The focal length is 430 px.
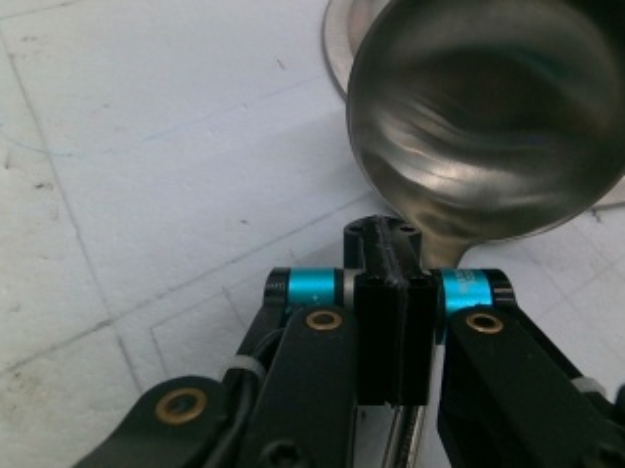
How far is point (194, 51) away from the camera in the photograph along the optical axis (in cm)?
15.2

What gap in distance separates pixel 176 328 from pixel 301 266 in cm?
3.4

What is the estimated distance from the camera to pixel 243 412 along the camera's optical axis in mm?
57

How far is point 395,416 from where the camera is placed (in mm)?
80

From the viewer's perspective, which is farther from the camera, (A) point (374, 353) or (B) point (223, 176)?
(B) point (223, 176)

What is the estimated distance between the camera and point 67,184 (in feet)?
0.40

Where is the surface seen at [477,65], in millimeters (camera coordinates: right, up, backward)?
(41, 42, -103)

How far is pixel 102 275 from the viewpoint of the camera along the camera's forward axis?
10.9 cm

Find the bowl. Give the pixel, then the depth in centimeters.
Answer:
(504, 117), 10.5 centimeters

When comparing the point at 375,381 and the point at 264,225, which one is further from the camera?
the point at 264,225

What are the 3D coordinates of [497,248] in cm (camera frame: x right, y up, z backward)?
(5.3, -0.4, -11.8)

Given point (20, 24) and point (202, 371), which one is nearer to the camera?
point (202, 371)

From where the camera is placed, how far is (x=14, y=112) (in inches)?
5.29

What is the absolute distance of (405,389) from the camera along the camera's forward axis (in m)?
0.07

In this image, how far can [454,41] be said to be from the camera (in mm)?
102

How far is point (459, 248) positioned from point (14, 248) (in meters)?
0.11

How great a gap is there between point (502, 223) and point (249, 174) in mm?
73

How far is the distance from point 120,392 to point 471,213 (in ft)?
0.30
